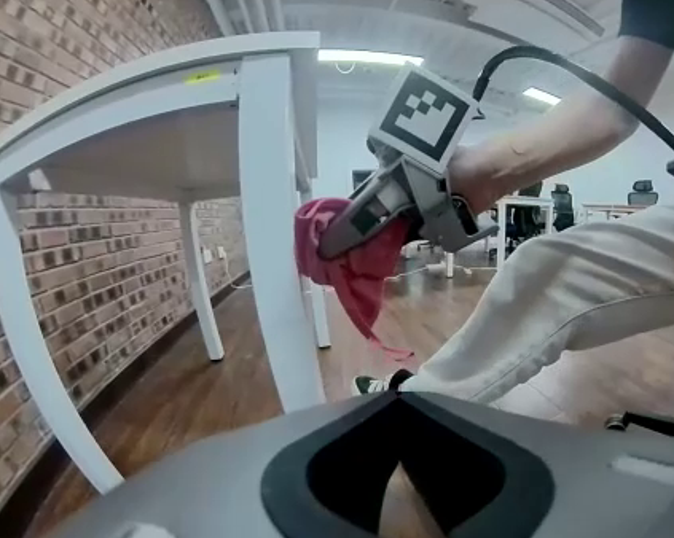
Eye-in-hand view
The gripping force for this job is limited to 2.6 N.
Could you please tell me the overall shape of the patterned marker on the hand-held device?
Roughly square

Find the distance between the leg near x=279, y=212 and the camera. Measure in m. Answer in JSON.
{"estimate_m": 0.239}

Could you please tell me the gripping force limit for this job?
The gripping force limit is 2.6 N.

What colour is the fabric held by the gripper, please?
The fabric is a pinkish red.

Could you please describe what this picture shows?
A person uses a hand-held gripper to hold a piece of fabric beside a table in a room with a brick wall and a wood-look floor.

